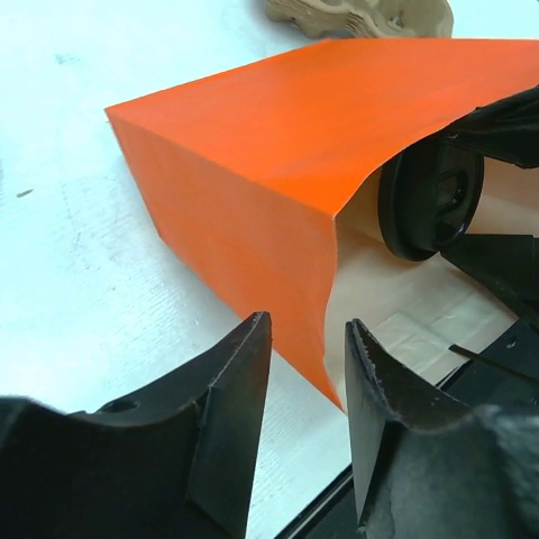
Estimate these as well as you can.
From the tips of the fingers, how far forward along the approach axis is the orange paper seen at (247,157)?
Looks like 7.9 centimeters.
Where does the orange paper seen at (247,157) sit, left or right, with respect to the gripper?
My answer: left.
